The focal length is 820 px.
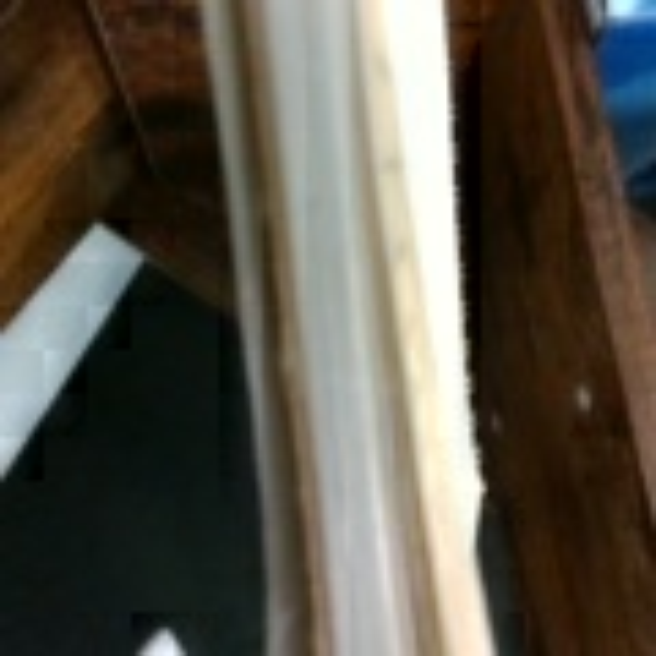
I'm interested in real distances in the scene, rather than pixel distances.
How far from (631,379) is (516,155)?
9.0 cm

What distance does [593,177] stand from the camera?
0.225m

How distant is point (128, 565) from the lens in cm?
66.0

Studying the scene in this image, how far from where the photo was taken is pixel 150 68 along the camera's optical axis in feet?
0.915

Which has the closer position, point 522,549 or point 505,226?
point 505,226

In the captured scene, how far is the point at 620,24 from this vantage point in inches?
9.23

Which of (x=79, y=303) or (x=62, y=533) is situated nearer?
(x=79, y=303)

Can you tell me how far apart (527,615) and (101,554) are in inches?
16.70

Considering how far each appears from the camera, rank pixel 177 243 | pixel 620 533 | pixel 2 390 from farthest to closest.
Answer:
pixel 2 390
pixel 177 243
pixel 620 533

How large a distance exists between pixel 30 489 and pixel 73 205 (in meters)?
0.390

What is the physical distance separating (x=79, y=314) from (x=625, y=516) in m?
0.344

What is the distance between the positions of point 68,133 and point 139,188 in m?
0.086

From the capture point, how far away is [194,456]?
653 mm

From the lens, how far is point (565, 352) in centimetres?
25.1

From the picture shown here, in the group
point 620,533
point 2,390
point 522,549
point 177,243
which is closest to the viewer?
point 620,533

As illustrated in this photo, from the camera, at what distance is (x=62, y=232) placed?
0.344 metres

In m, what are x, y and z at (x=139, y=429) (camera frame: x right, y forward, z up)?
(-0.170, 0.657, -0.059)

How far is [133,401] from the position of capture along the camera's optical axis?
0.657m

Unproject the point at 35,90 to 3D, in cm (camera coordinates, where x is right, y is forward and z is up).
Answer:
(-9.7, 25.7, 8.1)

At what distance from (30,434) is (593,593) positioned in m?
0.412

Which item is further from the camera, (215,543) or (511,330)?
(215,543)

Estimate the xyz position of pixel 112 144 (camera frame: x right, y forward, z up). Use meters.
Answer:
(-0.096, 0.329, 0.083)

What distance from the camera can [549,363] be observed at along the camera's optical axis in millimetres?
266
